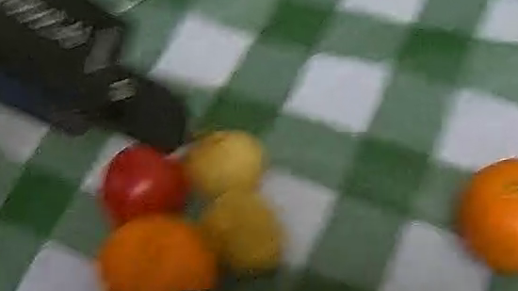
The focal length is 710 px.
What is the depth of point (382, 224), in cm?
25.2
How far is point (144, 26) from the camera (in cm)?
30.8
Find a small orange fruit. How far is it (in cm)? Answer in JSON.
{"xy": [516, 218], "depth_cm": 22.2}
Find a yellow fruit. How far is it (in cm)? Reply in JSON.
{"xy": [239, 226], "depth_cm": 23.2}
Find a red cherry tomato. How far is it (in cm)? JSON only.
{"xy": [145, 183], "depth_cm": 24.1}
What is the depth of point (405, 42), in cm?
29.3
